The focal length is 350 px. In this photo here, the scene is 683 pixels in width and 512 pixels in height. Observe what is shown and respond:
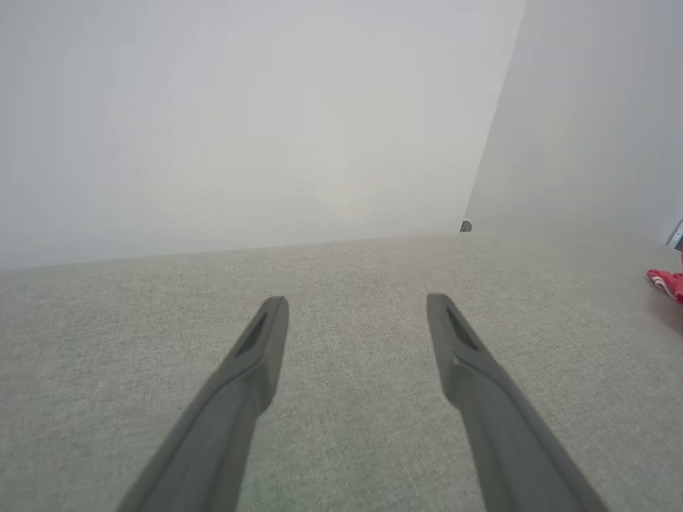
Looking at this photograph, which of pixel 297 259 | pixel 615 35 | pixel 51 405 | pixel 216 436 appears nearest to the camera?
pixel 216 436

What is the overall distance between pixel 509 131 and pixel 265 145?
464 millimetres

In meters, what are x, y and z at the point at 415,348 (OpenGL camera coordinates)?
(0.047, -0.060, -0.218)

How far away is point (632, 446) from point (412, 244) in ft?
0.79

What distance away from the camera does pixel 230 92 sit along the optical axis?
45.6cm

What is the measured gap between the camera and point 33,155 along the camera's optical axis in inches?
16.30

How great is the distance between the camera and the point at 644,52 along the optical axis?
680 mm

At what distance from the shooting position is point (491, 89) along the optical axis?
1.896 feet

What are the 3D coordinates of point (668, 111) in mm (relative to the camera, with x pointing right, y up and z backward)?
(805, 360, -790)

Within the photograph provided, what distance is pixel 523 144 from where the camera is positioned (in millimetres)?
683

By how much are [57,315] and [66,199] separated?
0.945 ft

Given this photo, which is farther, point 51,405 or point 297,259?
point 297,259

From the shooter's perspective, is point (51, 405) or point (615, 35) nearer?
point (51, 405)

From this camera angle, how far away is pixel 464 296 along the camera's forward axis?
276mm

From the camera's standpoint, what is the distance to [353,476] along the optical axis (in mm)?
148

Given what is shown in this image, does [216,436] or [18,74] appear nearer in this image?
[216,436]

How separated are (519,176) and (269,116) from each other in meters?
0.53

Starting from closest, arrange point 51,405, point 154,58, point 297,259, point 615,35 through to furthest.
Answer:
1. point 51,405
2. point 297,259
3. point 154,58
4. point 615,35

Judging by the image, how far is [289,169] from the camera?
1.736 feet

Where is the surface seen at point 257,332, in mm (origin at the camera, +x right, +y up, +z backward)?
(-22, -20, -91)

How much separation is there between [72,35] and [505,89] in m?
0.63

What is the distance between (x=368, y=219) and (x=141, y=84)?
36.8cm

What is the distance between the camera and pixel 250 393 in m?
0.08
